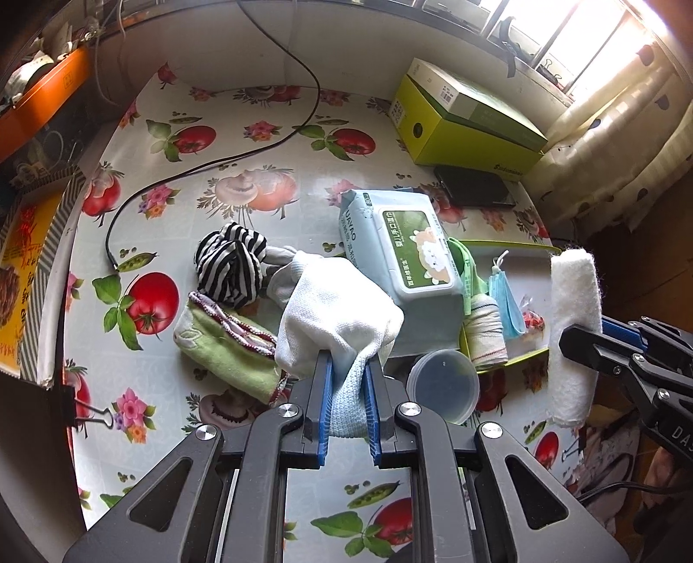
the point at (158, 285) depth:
23 centimetres
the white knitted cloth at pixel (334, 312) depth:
12 centimetres
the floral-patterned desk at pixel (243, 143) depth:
32 centimetres
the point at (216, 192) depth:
28 centimetres
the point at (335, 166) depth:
34 centimetres
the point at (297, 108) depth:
37 centimetres
